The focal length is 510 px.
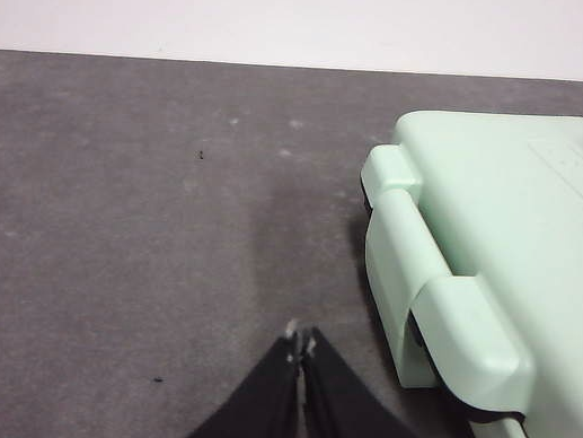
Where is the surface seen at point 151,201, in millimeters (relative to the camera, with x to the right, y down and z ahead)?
(-105, -13, 386)

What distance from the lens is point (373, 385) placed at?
0.852 ft

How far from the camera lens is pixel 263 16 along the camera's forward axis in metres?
0.664

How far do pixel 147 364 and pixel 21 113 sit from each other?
1.139ft

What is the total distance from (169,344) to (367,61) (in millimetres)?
546

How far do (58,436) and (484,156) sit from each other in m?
0.255

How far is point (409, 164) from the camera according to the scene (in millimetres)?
290

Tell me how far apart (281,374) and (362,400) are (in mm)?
17

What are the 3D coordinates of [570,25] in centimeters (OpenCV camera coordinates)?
(38.4, -26.7, 70.4)

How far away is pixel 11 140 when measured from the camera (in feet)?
1.479

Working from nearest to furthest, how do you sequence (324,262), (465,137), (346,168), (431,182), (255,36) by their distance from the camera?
(431,182) → (465,137) → (324,262) → (346,168) → (255,36)

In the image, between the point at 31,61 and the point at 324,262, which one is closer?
the point at 324,262

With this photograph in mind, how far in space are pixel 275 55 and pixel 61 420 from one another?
1.836 feet

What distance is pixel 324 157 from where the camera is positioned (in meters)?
0.469

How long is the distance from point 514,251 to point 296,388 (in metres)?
0.142

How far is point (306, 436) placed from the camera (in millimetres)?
233

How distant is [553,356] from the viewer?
0.167 metres

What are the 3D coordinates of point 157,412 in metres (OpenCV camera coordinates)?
(-0.062, 0.090, 0.239)

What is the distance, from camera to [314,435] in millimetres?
105

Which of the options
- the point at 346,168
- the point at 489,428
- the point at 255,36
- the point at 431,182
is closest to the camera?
the point at 489,428

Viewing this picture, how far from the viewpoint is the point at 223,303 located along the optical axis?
0.301m

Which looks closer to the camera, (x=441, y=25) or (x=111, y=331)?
(x=111, y=331)

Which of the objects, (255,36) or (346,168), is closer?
(346,168)
